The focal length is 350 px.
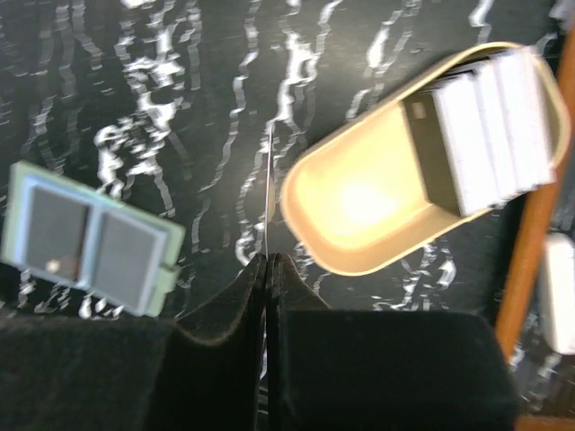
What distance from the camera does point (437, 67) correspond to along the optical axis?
0.221m

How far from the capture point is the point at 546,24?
0.788ft

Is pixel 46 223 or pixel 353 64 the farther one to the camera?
pixel 46 223

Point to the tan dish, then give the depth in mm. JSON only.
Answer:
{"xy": [359, 197], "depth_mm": 288}

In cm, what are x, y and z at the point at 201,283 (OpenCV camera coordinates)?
(-8.2, 6.1, 33.5)

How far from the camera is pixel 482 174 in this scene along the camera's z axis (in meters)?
0.221

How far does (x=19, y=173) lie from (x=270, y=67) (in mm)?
242

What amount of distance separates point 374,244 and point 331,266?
0.147 ft

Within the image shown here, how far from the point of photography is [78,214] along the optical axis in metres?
0.311

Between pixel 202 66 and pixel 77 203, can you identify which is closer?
pixel 202 66

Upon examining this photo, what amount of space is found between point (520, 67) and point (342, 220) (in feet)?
0.513

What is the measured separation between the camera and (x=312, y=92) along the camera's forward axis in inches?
10.56

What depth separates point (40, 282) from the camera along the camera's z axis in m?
0.352

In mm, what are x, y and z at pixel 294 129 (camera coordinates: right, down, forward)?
(5, -70, 279)

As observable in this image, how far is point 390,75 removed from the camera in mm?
260

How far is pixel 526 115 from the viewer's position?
207 millimetres

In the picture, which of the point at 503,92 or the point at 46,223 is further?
the point at 46,223

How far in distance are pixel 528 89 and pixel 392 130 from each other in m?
0.089
